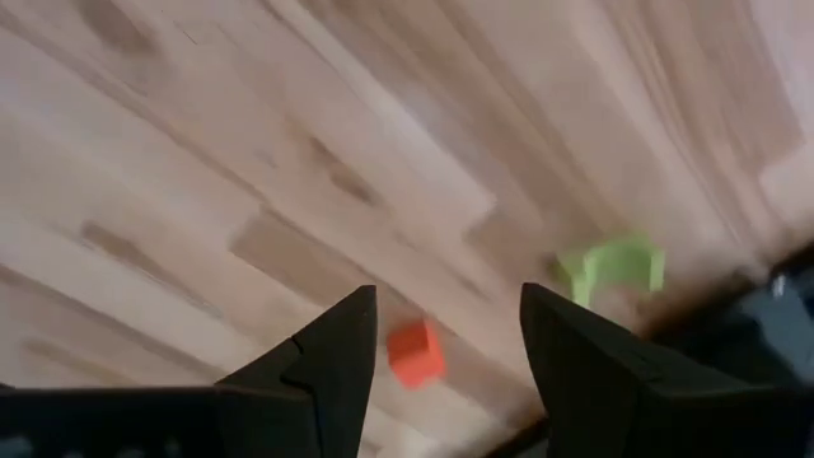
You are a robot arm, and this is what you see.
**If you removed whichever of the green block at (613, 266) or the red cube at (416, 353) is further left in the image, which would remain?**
the green block

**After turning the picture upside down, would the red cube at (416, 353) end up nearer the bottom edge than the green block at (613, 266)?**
no

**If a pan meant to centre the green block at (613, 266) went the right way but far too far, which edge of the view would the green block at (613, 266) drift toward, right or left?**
left

